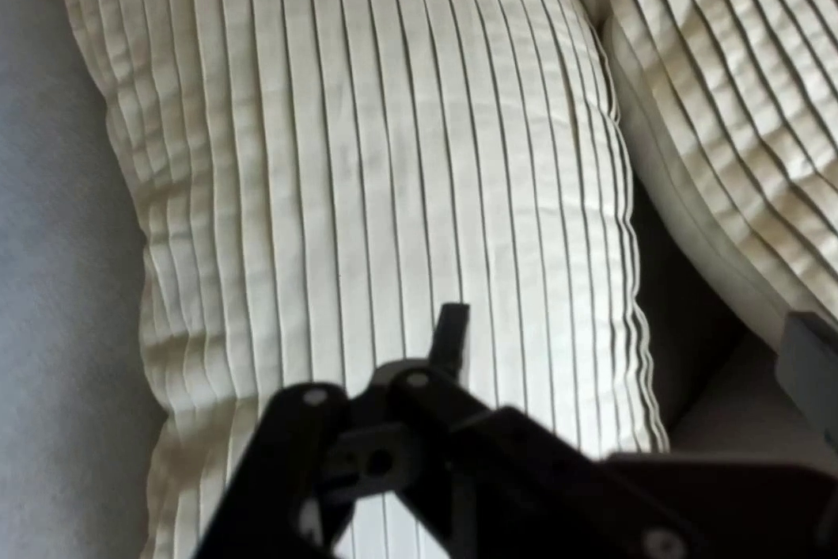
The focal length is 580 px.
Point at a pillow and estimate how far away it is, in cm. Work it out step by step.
Pixel: (365, 140)
Edges: (146, 270), (630, 203)
Apparent size = √((630 - 146)² + (270 - 203)²) = 489 px
Actual size ≈ 24.3 cm
Depth = focal length × actual size / apparent size = 580 × 24.3 / 489 = 28.8 cm
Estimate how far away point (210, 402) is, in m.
0.271
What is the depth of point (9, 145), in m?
0.323
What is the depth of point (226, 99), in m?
0.264
